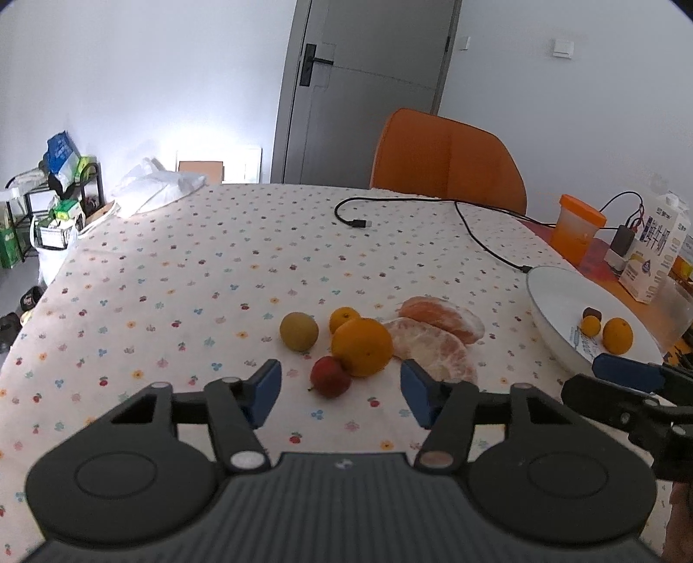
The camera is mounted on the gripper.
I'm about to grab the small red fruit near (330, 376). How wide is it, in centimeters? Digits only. 2
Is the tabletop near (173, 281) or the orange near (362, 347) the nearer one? orange
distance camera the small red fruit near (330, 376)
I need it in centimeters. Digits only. 18
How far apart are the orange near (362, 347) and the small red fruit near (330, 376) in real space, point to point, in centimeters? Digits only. 3
